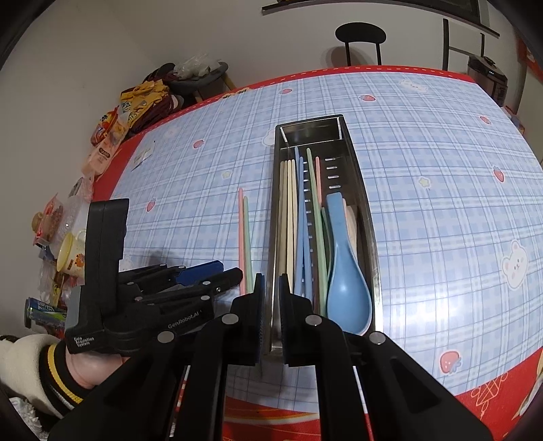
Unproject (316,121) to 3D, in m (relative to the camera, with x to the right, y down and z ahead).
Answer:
(0.063, -0.143, 0.258)

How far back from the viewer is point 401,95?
0.943 ft

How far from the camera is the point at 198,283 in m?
0.172

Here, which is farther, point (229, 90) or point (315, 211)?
point (229, 90)

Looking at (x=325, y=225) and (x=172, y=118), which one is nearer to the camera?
(x=325, y=225)

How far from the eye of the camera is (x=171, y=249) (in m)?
0.291

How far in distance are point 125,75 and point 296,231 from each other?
4.186 ft

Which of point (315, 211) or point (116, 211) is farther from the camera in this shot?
point (315, 211)

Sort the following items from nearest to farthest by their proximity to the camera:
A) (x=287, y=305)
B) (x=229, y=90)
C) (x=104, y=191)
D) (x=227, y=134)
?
(x=287, y=305)
(x=227, y=134)
(x=104, y=191)
(x=229, y=90)

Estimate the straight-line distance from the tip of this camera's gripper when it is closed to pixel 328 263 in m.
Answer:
0.080

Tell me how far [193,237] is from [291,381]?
22.5cm

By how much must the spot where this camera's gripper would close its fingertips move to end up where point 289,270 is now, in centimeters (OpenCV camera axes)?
(1.8, 0.9, 7.9)

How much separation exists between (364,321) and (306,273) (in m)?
0.080

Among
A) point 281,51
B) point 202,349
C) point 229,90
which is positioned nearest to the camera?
point 202,349

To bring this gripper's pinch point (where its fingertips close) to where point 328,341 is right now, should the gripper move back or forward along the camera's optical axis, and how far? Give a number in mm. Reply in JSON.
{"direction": "back", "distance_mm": 64}

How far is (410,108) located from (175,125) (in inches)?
23.04

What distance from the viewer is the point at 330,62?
0.901 metres

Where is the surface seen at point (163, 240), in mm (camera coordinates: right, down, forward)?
(-172, 23, 306)

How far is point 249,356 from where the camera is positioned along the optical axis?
6.5 cm

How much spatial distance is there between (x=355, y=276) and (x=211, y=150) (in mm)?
336

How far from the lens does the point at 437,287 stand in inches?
6.08

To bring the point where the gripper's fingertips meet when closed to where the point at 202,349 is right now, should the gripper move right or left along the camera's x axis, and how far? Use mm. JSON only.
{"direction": "left", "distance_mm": 25}

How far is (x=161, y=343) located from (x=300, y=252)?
0.556 feet

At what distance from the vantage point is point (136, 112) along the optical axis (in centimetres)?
68.8

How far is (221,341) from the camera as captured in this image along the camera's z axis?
65mm

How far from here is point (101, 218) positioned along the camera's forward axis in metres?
0.096

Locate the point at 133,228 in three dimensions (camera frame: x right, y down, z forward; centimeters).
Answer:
(-27.3, 0.5, 35.4)
